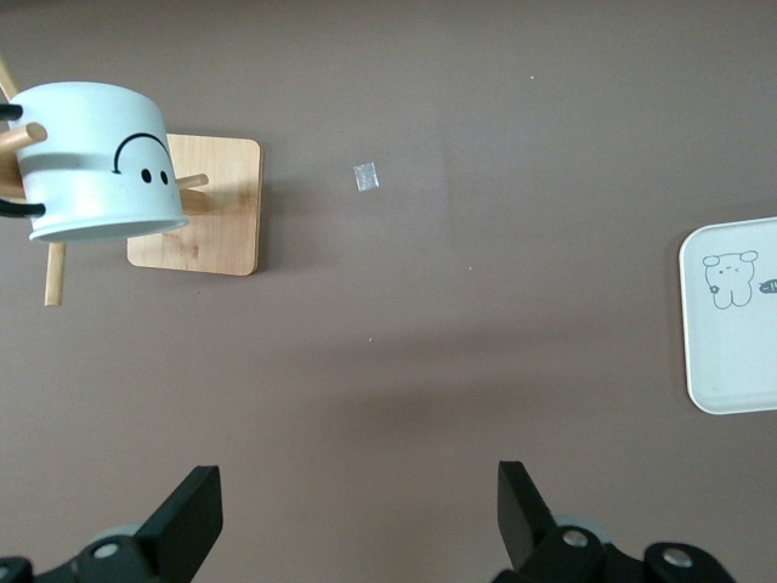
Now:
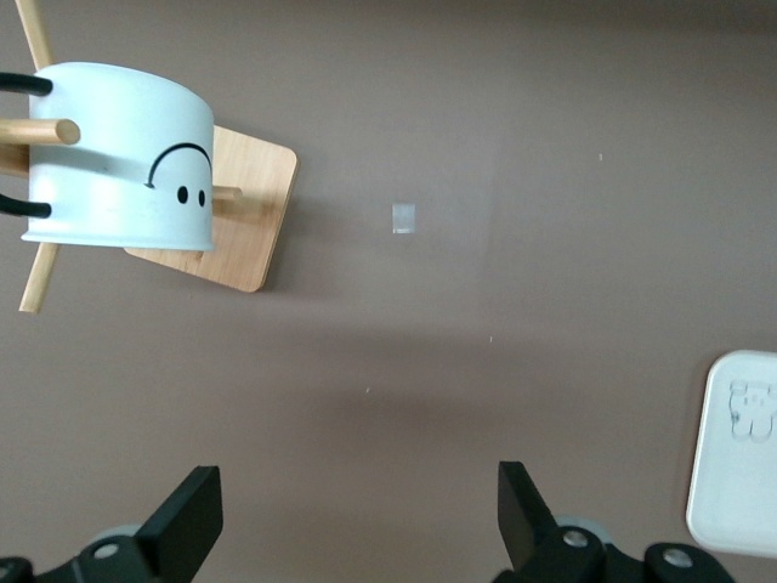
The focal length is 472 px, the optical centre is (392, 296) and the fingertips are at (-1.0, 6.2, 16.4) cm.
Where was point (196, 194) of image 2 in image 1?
[158, 174]
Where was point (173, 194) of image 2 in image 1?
[137, 176]
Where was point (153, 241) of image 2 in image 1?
[130, 216]
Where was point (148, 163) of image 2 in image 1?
[111, 154]
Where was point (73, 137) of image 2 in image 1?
[42, 135]
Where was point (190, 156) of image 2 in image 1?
[145, 143]
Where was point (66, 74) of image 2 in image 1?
[31, 97]
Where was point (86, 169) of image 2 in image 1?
[64, 168]
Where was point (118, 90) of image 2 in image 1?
[74, 100]
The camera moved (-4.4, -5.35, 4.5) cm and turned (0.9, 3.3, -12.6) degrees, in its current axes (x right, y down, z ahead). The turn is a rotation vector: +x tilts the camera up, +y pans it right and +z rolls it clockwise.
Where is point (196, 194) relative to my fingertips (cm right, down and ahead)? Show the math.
Match in image 1: (158, 174)
Lens distortion: small
Without the rotation = (158, 174) rotated by (-0.9, -3.3, 12.6) degrees = (157, 126)
Parallax in y = 126 - 194 = -68 px
Pixels from centre = 126 - 296 = -170 px
Depth = (focal length * move down - pixels from centre * move ahead) / parallax = (472 * (-5.35) - (-170) * 4.5) / (-68) = (-2525.2 - (-765)) / (-68) = -1760.2 / (-68) = 25.9 cm
Right of the camera = (x - centre x) * depth / focal length = (196 - 392) * 25.9 / 472 = -10.8 cm
Down from the camera = (y - centre y) * depth / focal length = (194 - 296) * 25.9 / 472 = -5.6 cm
From the fingertips = (right, down, depth) - fingertips = (-10.8, -5.6, 25.9) - (-1.0, 6.2, 16.4) = (-9.8, -11.8, 9.5) cm
Would closing now pinch that exact spot? no
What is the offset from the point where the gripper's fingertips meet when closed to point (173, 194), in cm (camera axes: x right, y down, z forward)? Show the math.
Match in image 1: (137, 176)
Lens distortion: small
Without the rotation = (137, 176) rotated by (-0.9, -3.3, 12.6) degrees = (135, 123)
Parallax in y = 123 - 194 = -71 px
Pixels from centre = 123 - 296 = -173 px
Depth = (focal length * move down - pixels from centre * move ahead) / parallax = (472 * (-5.35) - (-173) * 4.5) / (-71) = (-2525.2 - (-778.5)) / (-71) = -1746.7 / (-71) = 24.6 cm
Right of the camera = (x - centre x) * depth / focal length = (173 - 392) * 24.6 / 472 = -11.4 cm
Down from the camera = (y - centre y) * depth / focal length = (194 - 296) * 24.6 / 472 = -5.3 cm
From the fingertips = (right, down, depth) - fingertips = (-11.4, -5.3, 24.6) - (-1.0, 6.2, 16.4) = (-10.4, -11.5, 8.2) cm
Would closing now pinch that exact spot? no
